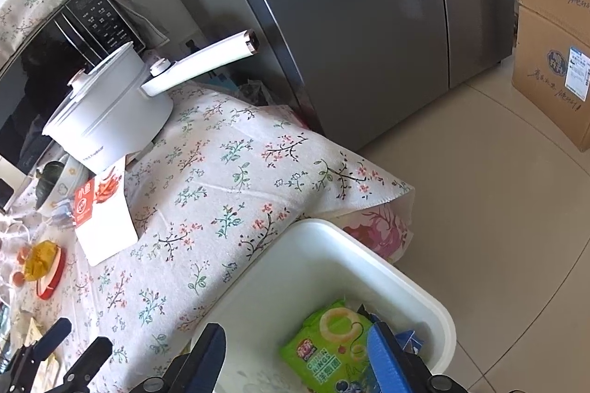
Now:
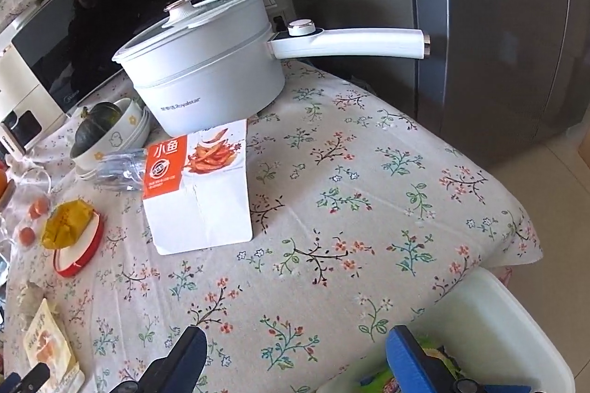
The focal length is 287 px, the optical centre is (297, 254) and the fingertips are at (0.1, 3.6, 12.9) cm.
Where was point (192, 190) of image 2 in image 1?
[98, 215]
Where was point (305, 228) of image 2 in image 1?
[166, 223]
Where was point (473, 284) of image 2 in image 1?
[311, 235]
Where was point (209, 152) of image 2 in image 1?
[105, 186]
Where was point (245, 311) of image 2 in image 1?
[132, 290]
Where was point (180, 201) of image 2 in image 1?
[94, 225]
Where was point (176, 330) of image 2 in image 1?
[101, 313]
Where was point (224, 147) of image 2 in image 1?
[113, 180]
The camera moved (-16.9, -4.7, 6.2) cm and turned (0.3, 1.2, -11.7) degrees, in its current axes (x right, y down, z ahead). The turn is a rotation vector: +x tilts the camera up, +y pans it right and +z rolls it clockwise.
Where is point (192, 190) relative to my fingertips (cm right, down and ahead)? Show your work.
Same point in image 1: (98, 215)
Lens distortion: too large to triangulate
Depth ≈ 26.6 cm
Right of the camera ≈ -10.4 cm
Down from the camera ≈ -6.4 cm
Offset = (right, down, depth) - fingertips = (-10.4, -6.4, 26.6) - (0.1, 3.6, 12.9) = (-10.5, -10.0, 13.7) cm
Between the fingers? no
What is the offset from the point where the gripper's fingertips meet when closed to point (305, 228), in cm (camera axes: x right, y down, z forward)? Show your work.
Same point in image 1: (166, 223)
Lens distortion: too large to triangulate
Depth ≈ 26.8 cm
Right of the camera = (x - centre x) × depth / focal length = (305 - 297) × 26.8 / 287 = 0.7 cm
Down from the camera = (y - centre y) × depth / focal length = (228 - 254) × 26.8 / 287 = -2.4 cm
Offset = (right, down, depth) - fingertips = (0.7, -2.4, 26.8) - (0.1, 3.6, 12.9) = (0.6, -6.0, 13.9) cm
Between the fingers? no
